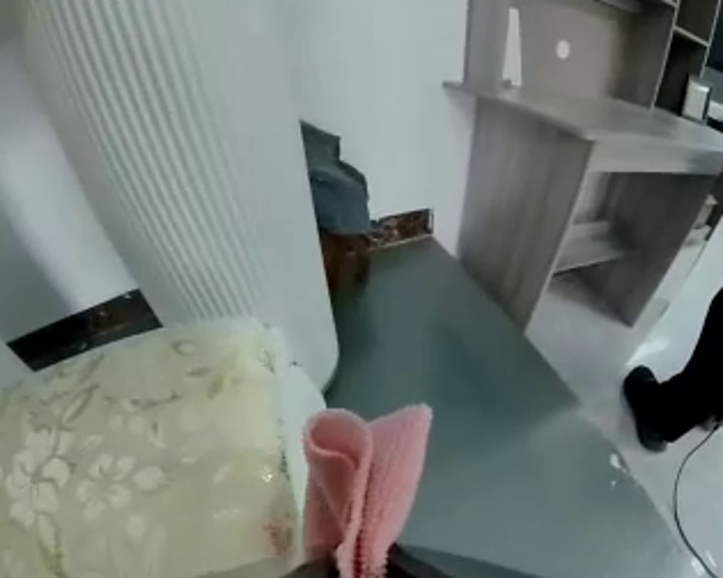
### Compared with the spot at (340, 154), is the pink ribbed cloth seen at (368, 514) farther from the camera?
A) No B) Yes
A) No

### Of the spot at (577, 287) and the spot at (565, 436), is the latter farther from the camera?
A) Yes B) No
B) No

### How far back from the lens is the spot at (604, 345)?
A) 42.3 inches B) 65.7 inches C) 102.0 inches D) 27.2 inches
A) 42.3 inches

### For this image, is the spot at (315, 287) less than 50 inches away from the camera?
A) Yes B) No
A) Yes

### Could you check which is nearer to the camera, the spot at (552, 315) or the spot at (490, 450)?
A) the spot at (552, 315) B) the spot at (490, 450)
B) the spot at (490, 450)

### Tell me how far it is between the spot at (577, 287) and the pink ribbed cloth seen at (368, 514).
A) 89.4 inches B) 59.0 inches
B) 59.0 inches

